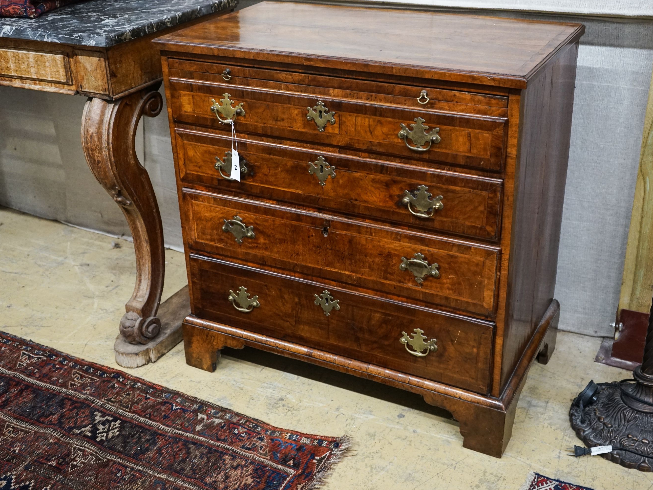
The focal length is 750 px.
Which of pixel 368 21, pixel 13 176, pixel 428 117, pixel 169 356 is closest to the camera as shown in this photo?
pixel 428 117

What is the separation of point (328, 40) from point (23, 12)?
30.3 inches

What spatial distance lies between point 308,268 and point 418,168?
41cm

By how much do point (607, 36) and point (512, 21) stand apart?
29cm

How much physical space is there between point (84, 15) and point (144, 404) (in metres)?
1.02

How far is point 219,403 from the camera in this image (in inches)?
78.5

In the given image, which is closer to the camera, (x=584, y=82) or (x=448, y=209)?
(x=448, y=209)

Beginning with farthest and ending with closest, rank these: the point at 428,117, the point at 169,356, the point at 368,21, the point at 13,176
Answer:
the point at 13,176, the point at 169,356, the point at 368,21, the point at 428,117

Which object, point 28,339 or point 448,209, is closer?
point 448,209

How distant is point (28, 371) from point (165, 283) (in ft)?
1.99

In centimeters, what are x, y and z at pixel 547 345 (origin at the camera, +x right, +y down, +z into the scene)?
(63, 28, 212)

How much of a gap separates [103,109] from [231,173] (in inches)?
14.0

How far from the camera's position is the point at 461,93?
1.47 meters

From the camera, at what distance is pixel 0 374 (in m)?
2.11

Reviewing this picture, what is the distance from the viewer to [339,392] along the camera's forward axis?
6.64 feet

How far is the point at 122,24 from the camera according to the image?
179cm

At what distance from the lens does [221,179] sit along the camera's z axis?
1.84 metres

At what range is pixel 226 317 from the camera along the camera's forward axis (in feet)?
6.70

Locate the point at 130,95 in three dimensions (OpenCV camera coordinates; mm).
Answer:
(-495, -379, 1888)

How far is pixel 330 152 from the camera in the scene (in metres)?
1.67

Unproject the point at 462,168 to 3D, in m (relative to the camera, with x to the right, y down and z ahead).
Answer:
(0.28, -0.16, 1.54)

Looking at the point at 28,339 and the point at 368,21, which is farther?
the point at 28,339

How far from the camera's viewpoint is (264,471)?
176cm
